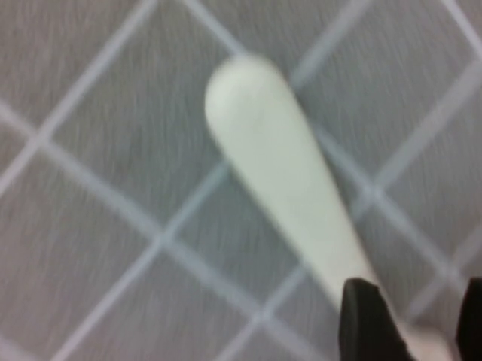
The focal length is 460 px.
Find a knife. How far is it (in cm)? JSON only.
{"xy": [278, 174], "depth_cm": 12.6}
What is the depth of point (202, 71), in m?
0.117
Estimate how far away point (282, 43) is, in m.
0.119
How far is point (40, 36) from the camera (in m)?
0.107
